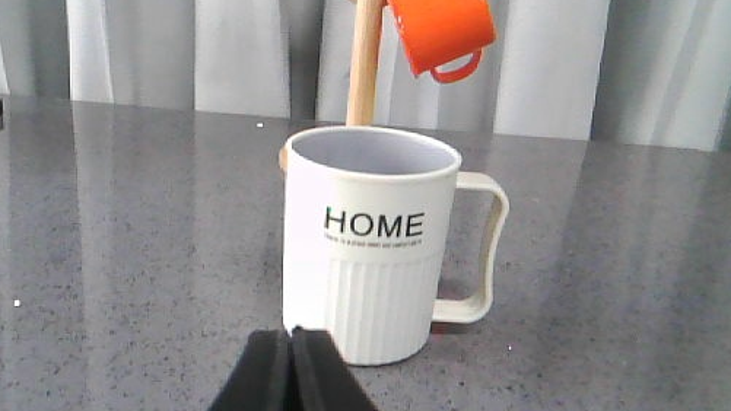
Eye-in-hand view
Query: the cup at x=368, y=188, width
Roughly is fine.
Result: About 10 centimetres.
